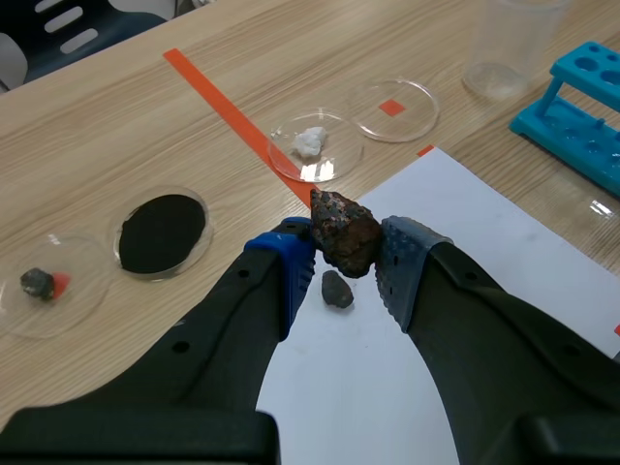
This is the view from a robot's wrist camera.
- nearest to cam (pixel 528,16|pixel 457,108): Pixel 528,16.
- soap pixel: No soap in view.
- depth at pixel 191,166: 36.4 centimetres.
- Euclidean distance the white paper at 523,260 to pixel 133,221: 32.4 centimetres.
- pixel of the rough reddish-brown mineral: 342,232
